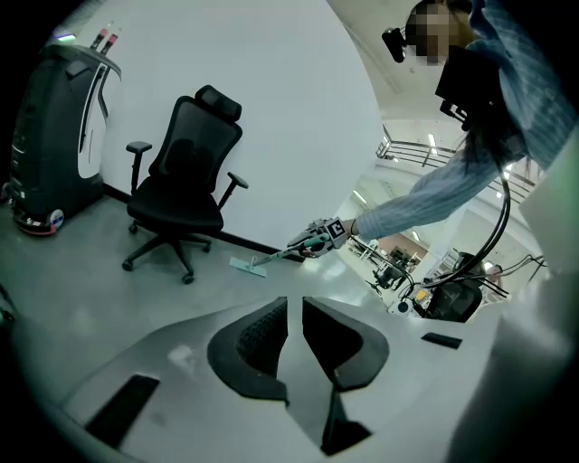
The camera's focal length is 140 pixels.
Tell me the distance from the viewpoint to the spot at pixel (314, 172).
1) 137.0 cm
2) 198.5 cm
1
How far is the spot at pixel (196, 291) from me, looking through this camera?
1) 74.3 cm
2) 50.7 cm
1
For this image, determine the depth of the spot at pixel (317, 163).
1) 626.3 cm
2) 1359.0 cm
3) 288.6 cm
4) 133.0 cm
4
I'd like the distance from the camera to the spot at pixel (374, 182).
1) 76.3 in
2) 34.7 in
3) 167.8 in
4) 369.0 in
3
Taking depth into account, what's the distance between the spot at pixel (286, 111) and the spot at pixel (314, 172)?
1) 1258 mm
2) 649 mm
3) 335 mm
2
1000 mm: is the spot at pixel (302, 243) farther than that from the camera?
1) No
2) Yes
1
